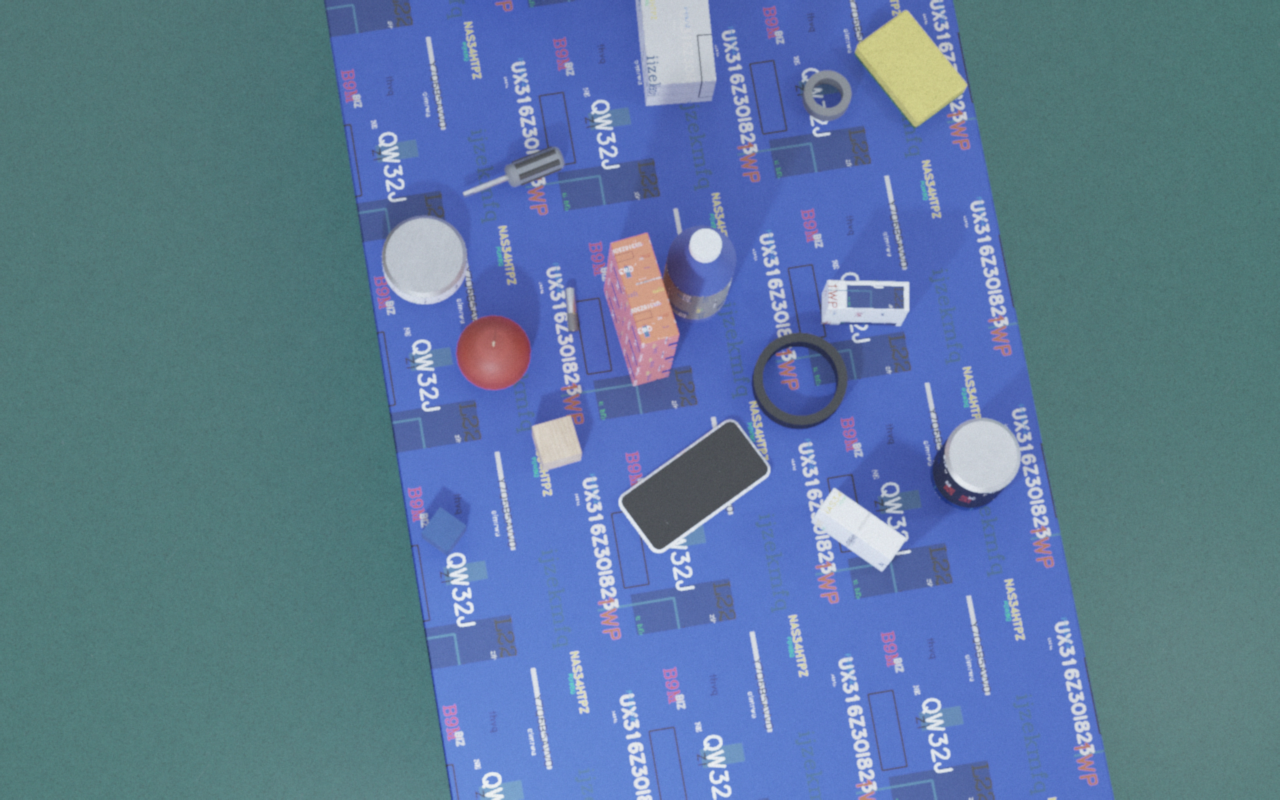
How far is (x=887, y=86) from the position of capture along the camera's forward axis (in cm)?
313.0

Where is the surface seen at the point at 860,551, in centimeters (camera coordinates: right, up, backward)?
(21.8, -15.0, -303.0)

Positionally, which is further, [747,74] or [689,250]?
[747,74]

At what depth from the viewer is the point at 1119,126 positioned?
13.456 ft

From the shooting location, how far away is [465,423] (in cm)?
306.1

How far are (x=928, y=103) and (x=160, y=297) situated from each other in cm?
127.7

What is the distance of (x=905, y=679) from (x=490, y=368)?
0.513 m

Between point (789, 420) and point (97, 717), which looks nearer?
point (789, 420)

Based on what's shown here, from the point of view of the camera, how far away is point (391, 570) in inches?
154.85

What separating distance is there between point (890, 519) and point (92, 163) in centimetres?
143.5

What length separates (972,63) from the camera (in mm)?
4110

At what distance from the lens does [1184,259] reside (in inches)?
160.13

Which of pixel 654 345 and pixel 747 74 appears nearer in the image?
pixel 654 345

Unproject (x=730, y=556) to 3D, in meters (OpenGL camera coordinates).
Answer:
(0.090, -0.156, -3.045)

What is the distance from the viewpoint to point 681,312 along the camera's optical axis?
3062 millimetres

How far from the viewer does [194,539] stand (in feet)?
12.893

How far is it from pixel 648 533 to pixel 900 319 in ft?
1.093
